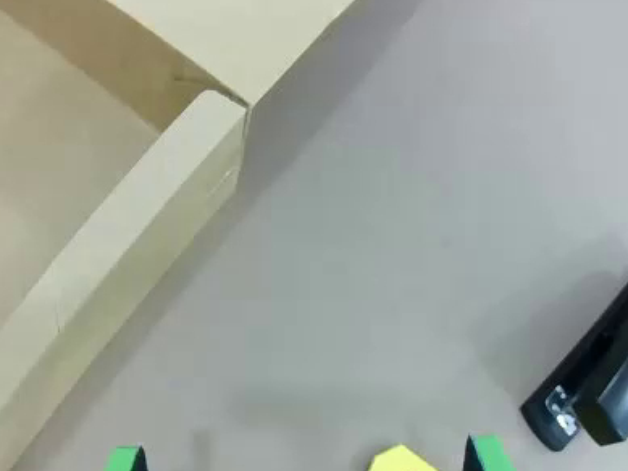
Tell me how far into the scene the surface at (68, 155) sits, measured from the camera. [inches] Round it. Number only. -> 10
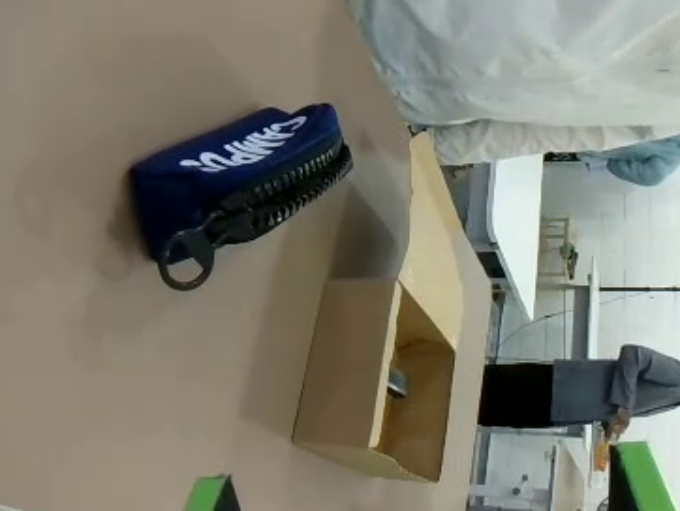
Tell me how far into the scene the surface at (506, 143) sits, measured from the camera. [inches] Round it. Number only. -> 41
